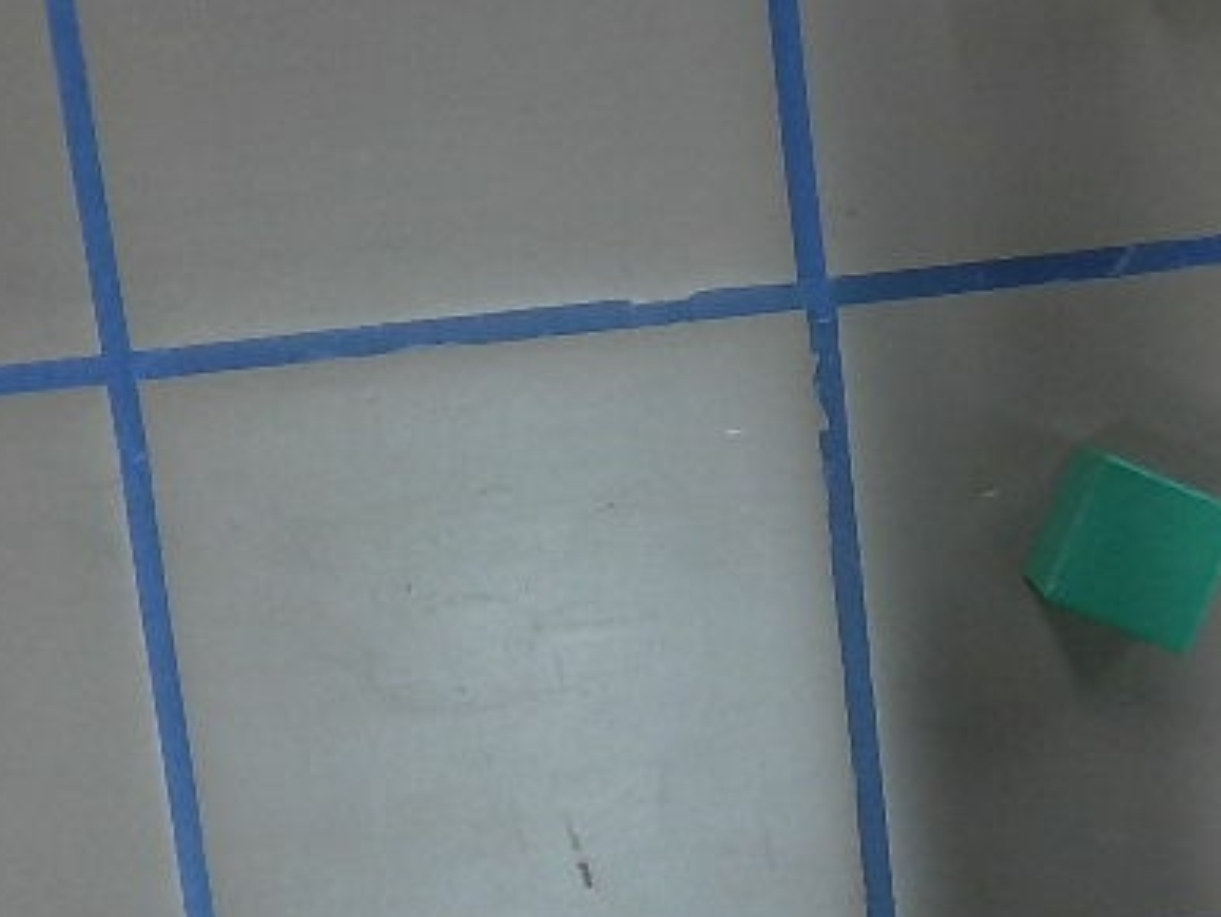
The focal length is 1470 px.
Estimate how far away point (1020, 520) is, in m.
0.50
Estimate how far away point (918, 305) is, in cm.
49.3
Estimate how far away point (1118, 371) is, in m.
0.49
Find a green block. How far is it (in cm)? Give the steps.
Position in the image: (1130, 551)
Edge pixels: (1103, 620), (1163, 478)
Size in pixels = √((1163 - 1103)² + (620 - 478)²) = 154 px
Real size ≈ 4.8 cm
Distance from the camera = focal length · real size / size in pixels = 1470 · 4.8 / 154 = 45.8 cm
